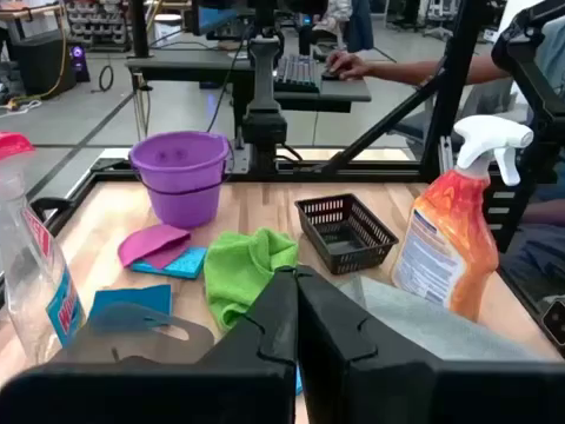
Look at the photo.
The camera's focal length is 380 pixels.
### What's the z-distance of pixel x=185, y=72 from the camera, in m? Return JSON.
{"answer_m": 1.186}

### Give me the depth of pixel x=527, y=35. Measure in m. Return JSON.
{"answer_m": 0.949}

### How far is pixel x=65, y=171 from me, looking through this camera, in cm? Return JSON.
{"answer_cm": 260.0}

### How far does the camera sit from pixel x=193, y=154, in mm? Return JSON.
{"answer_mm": 705}

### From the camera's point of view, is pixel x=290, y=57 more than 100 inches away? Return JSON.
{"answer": false}

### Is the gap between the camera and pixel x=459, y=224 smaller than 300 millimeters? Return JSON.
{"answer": false}

